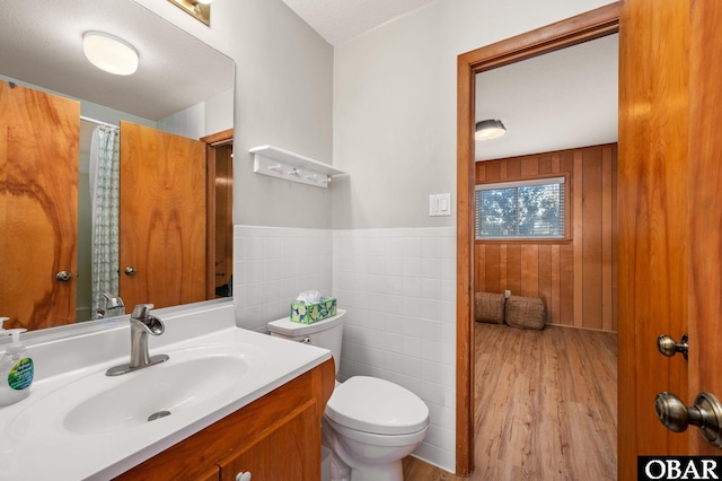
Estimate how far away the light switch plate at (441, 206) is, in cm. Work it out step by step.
Opposite edges: (440, 193), (440, 216)
Real span ≈ 11.5 cm
Apparent span = 216 - 193 = 23 px
Focal length ≈ 300 px
Depth = focal length * real span / apparent span = 300 * 11.5 / 23 = 150.0 cm
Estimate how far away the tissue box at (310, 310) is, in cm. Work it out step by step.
Opposite edges: (289, 314), (337, 309)
Real span ≈ 22.5 cm
Apparent span = sqrt((337 - 289)^2 + (314 - 309)^2) = 48 px
Depth = focal length * real span / apparent span = 300 * 22.5 / 48 = 140.6 cm
